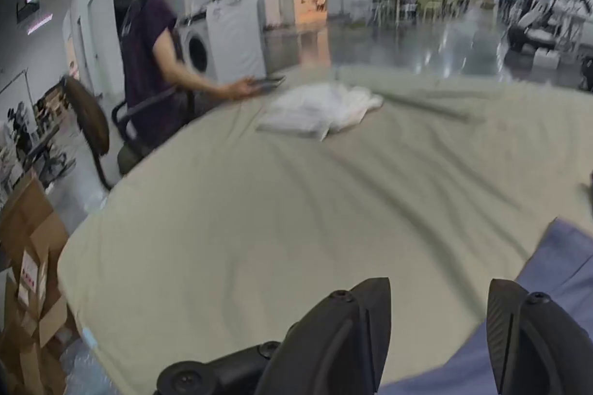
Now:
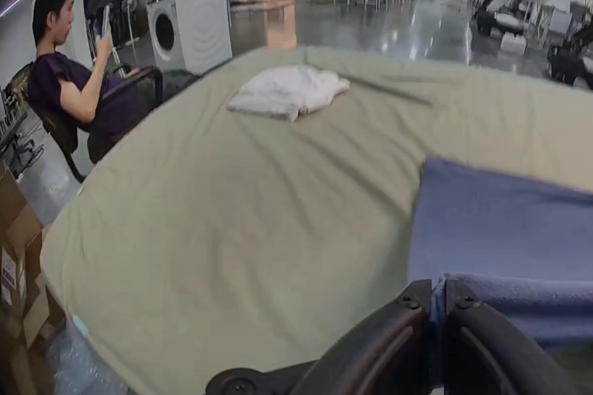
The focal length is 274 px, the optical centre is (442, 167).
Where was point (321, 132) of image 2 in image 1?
[353, 151]
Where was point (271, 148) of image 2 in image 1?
[300, 166]
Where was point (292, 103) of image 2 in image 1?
[321, 120]
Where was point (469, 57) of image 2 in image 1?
[503, 73]
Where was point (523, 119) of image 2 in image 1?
[564, 133]
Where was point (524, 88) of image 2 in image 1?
[562, 100]
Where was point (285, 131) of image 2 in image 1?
[315, 150]
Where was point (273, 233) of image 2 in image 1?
[298, 256]
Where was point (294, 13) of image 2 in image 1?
[327, 36]
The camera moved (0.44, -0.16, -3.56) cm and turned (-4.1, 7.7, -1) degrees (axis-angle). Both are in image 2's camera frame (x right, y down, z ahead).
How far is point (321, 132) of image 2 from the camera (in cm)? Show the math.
Same point in image 1: (353, 151)
Lens distortion: too large to triangulate
Estimated depth ≈ 53.0 cm
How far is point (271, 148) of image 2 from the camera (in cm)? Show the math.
Same point in image 1: (300, 166)
Lens distortion: too large to triangulate
Estimated depth ≈ 46.6 cm
